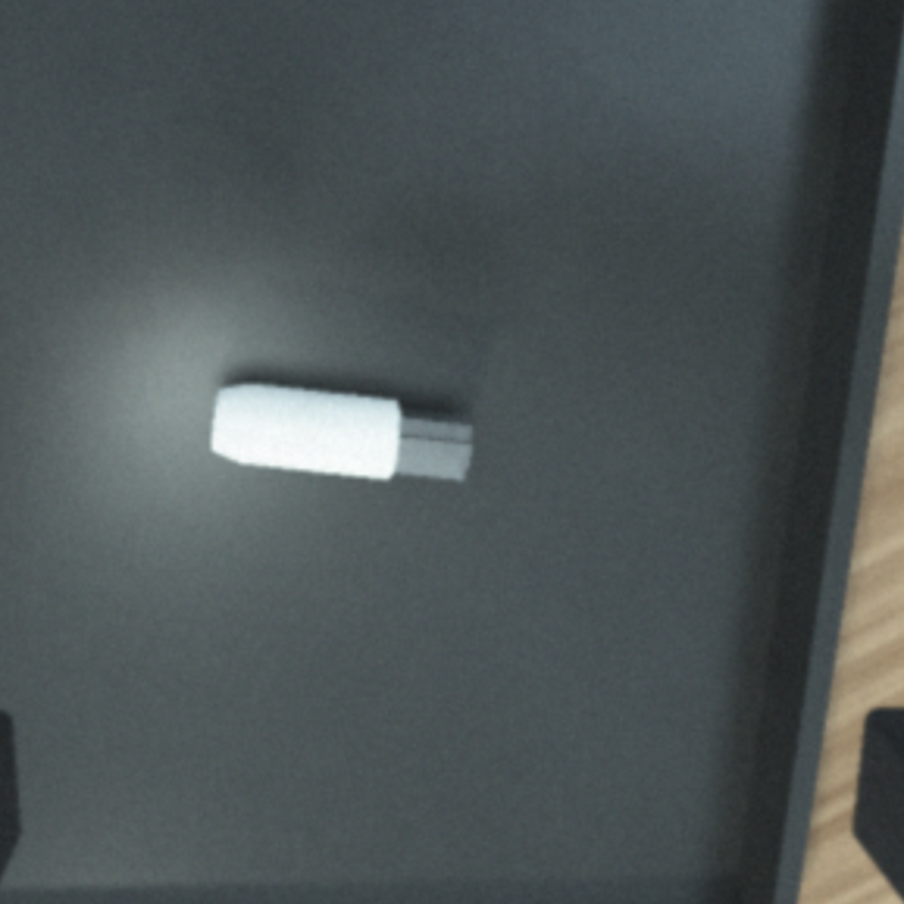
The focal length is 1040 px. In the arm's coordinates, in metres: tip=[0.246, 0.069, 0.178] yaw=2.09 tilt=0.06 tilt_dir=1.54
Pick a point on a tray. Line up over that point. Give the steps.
Tray: at (351, 186)
Spot straight below the gripper: (356, 435)
Gap right in the image ≈ 0.000 m
Gap up in the image ≈ 0.047 m
Image right, in the arm's axes = (cos(yaw), sin(yaw)) = (cos(2.09), sin(2.09)) = (-0.496, 0.868)
Image up, in the arm's axes = (-sin(yaw), cos(yaw)) = (-0.868, -0.496)
Move = gap right × image right + gap up × image up = 0.000 × (-0.496, 0.868) + 0.047 × (-0.868, -0.496) = (-0.041, -0.023) m
New position = tip + move = (0.246, 0.069) + (-0.041, -0.023) = (0.205, 0.046) m
Distance to move = √((-0.041)² + (-0.023)²) = 0.047 m
Lined up already (within 0.02 m)? 0.047 ≥ 0.02, so no
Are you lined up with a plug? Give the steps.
Plug: at (339, 433)
Spot straight below the gripper: (356, 435)
Gap right in the image ≈ -0.004 m
Gap up in the image ≈ 0.000 m
Image right, in the arm's axes = (cos(yaw), sin(yaw)) = (cos(2.09), sin(2.09)) = (-0.496, 0.868)
Image up, in the arm's axes = (-sin(yaw), cos(yaw)) = (-0.868, -0.496)
Move = gap right × image right + gap up × image up = -0.004 × (-0.496, 0.868) + 0.000 × (-0.868, -0.496) = (0.002, -0.003) m
New position = tip + move = (0.246, 0.069) + (0.002, -0.003) = (0.248, 0.066) m
Distance to move = √(0.002² + (-0.003)²) = 0.004 m
Lined up (within 0.02 m)? 0.004 < 0.02, so yes
